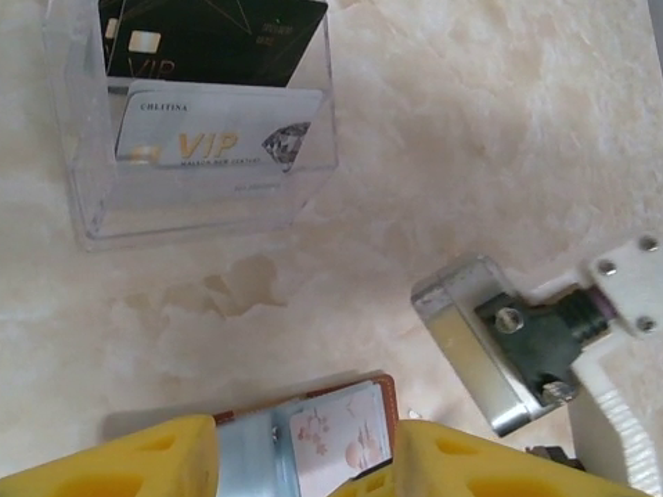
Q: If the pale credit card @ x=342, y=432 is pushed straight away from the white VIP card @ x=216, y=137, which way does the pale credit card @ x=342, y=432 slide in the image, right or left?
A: right
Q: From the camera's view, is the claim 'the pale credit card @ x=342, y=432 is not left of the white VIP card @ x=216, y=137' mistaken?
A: no
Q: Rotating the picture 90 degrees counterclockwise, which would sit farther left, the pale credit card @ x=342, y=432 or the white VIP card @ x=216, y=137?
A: the white VIP card
